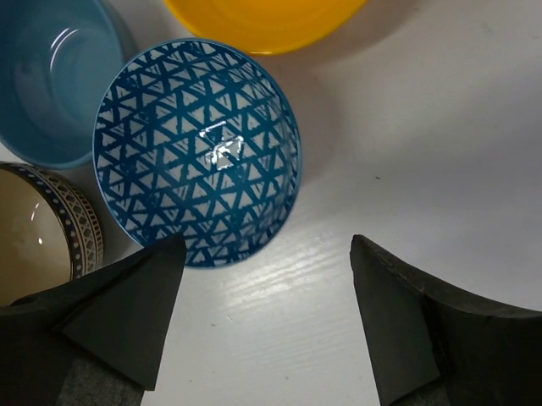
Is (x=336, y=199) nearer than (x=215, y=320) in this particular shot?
Yes

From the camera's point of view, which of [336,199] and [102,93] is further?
[102,93]

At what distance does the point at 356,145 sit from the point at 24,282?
264mm

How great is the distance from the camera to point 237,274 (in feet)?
0.791

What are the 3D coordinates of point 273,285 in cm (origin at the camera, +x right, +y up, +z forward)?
(-0.3, -5.9, 23.6)

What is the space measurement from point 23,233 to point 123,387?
0.230 metres

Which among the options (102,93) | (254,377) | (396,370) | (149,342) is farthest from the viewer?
(254,377)

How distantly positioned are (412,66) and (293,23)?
0.072 m

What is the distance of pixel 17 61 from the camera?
225 mm

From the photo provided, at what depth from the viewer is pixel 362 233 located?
0.213 metres

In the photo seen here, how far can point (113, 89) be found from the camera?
17.4 centimetres

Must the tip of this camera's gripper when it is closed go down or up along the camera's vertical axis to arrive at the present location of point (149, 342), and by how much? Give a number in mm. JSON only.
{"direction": "down", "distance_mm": 28}

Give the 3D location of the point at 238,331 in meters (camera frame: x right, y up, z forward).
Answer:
(-0.030, -0.098, 0.250)

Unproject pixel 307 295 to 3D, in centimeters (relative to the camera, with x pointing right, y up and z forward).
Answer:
(2.1, -6.5, 23.1)

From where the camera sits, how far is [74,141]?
0.237 metres

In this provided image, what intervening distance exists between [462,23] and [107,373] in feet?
0.726

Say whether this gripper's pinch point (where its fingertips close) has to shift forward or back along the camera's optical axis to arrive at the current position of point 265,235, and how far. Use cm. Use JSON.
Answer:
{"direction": "forward", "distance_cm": 2.3}

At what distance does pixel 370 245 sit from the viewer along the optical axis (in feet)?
0.405

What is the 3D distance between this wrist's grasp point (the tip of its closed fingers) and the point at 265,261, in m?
0.088

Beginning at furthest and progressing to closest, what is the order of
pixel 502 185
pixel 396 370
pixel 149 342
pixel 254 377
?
pixel 254 377, pixel 502 185, pixel 149 342, pixel 396 370

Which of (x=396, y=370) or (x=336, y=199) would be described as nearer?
(x=396, y=370)

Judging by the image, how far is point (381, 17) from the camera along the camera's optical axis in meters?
0.187

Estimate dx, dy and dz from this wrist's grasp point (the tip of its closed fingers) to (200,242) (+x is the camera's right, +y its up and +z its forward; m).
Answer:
(-0.040, -0.006, 0.048)

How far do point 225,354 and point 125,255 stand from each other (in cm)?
11.1

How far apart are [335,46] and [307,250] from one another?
0.129m

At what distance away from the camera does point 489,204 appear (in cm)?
19.2

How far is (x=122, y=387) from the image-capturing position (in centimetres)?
9.2
